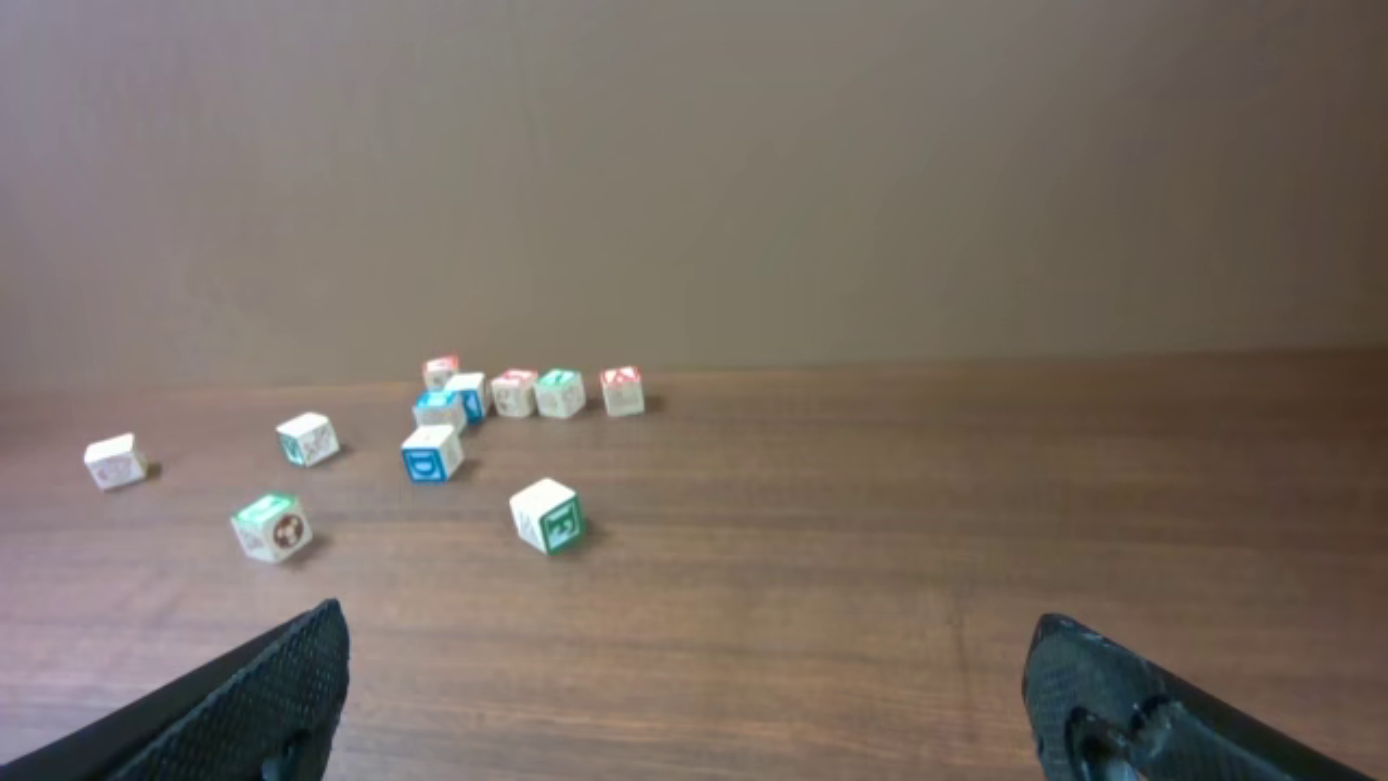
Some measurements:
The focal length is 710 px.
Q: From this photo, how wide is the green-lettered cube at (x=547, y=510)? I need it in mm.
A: 39
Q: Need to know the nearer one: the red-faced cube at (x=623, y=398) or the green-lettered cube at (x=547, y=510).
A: green-lettered cube
